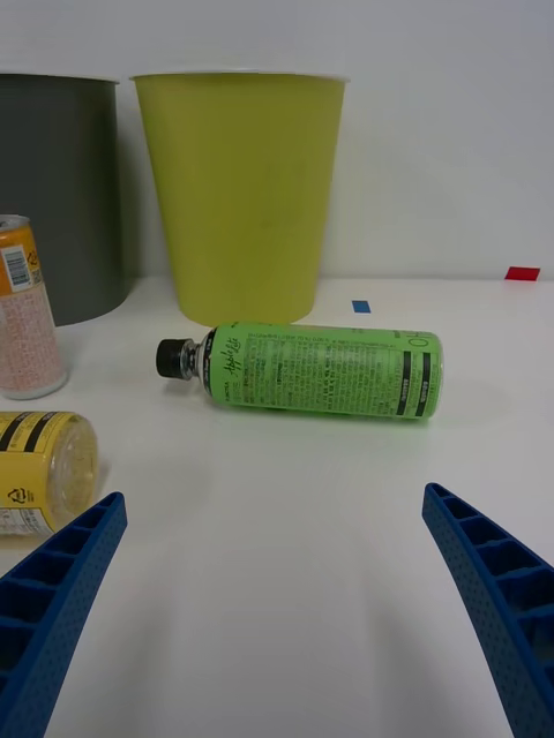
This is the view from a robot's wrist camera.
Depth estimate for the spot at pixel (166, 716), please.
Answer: 173 millimeters
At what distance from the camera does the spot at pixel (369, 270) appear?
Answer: 623 millimeters
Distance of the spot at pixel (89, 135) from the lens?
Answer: 419 millimeters
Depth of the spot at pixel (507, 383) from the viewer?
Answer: 387 millimeters
